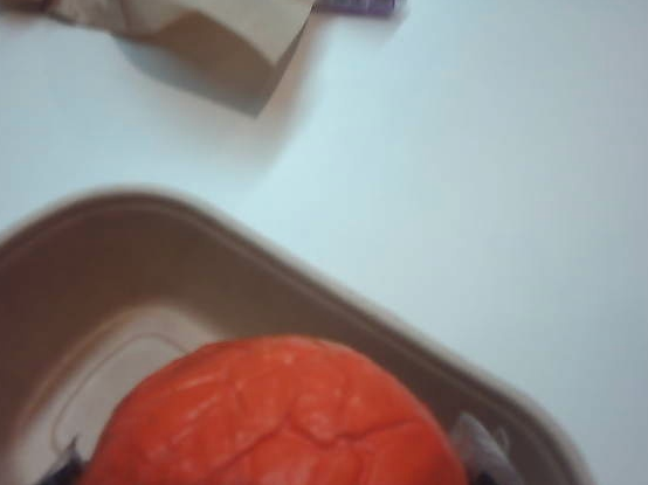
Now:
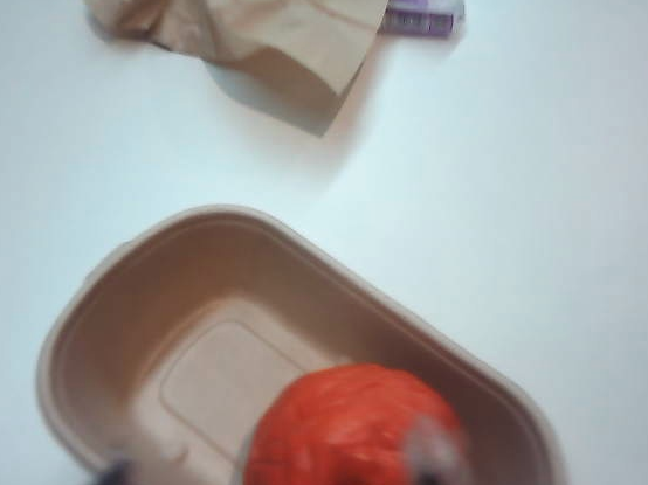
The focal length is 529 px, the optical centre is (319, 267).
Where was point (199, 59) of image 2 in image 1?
[107, 32]
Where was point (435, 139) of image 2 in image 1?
[385, 122]
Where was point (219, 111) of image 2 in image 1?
[131, 90]
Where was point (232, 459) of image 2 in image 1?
out of view
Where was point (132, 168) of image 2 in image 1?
[20, 155]
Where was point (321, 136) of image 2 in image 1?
[254, 116]
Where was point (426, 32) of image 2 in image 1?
[366, 10]
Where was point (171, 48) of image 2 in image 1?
[72, 20]
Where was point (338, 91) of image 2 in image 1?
[273, 61]
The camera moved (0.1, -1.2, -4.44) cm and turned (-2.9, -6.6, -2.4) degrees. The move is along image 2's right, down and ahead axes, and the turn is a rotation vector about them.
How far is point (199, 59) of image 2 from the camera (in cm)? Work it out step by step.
Match in image 1: (107, 32)
Lens distortion: small
Without the rotation = (107, 32) rotated by (2.9, 6.6, 2.4) degrees = (181, 1)
Shift in y = 1 − 59 = -58 px
Pixels from centre = 1 − 267 = -266 px
Depth = (focal length × move down − pixels from centre × move ahead) ÷ shift = (529 × (-1.2) − (-266) × (-4.44)) ÷ (-58) = (-634.8 − 1181.04) ÷ (-58) = -1815.84 ÷ (-58) = 31.3 cm
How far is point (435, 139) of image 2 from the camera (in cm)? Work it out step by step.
Match in image 1: (385, 122)
Lens distortion: small
Without the rotation = (385, 122) rotated by (2.9, 6.6, 2.4) degrees = (456, 93)
Shift in y = 93 − 139 = -46 px
Pixels from centre = 93 − 267 = -174 px
Depth = (focal length × move down − pixels from centre × move ahead) ÷ shift = (529 × (-1.2) − (-174) × (-4.44)) ÷ (-46) = (-634.8 − 772.56) ÷ (-46) = -1407.36 ÷ (-46) = 30.6 cm
